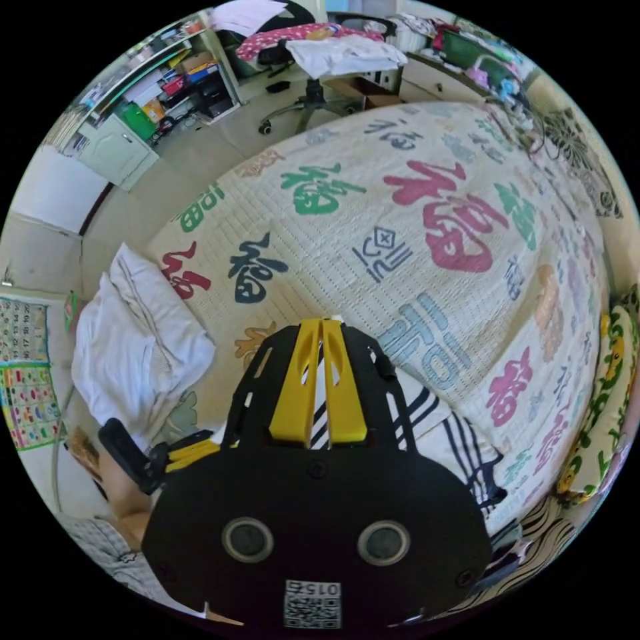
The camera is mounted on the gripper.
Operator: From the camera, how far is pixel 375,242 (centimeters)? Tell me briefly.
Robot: I'd say 21.3cm.
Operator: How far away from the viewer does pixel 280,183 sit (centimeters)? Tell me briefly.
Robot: About 22.4cm from the camera.
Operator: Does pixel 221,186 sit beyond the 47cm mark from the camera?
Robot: No.
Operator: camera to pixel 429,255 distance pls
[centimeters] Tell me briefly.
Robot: It's about 21.0cm away.
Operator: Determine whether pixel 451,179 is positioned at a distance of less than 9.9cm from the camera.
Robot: No.
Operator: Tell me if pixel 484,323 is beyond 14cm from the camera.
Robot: Yes.
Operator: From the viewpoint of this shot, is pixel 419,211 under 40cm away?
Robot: Yes.
